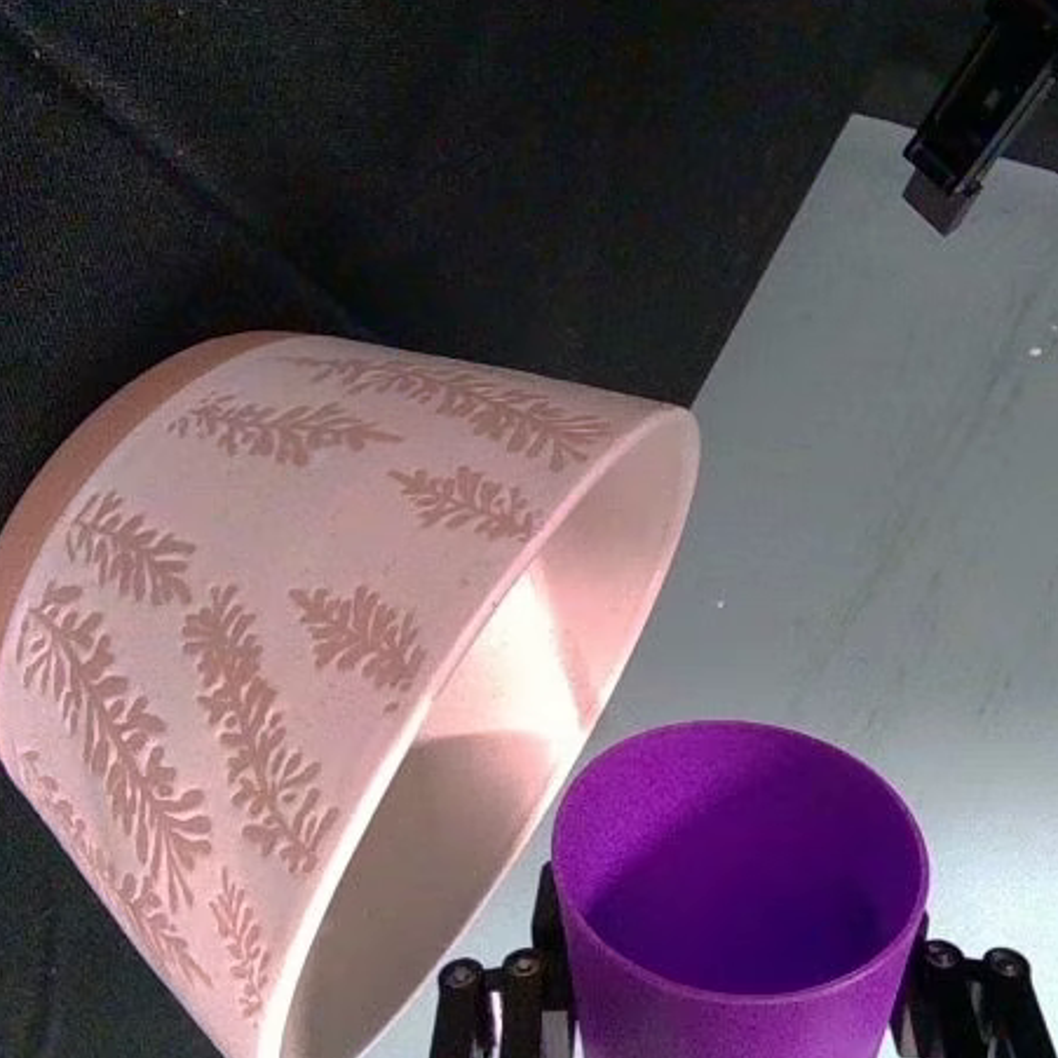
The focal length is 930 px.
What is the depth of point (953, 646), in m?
0.766
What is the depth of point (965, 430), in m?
0.786
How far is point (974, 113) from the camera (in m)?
0.234
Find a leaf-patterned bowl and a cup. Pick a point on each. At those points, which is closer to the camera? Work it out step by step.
Leaf-patterned bowl: pixel (261, 599), depth: about 11.7 cm
Cup: pixel (735, 862), depth: about 16.1 cm
Compare the depths: 11.7 < 16.1
Closer: leaf-patterned bowl
